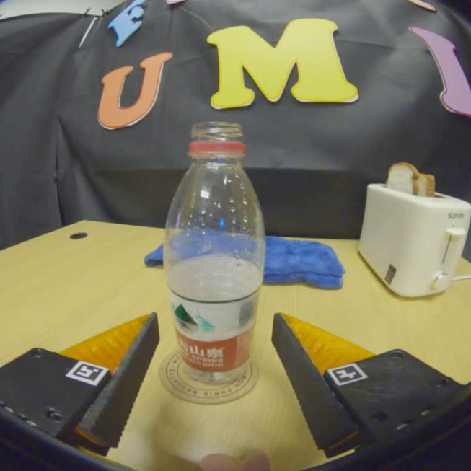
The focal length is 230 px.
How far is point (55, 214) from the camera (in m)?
0.864
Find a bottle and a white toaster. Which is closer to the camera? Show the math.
Bottle: at (214, 224), depth ≈ 11.9 cm
White toaster: at (413, 224), depth ≈ 23.1 cm
Compare the depths: 11.9 < 23.1
Closer: bottle
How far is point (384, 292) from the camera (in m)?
0.282
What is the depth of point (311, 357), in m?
0.085
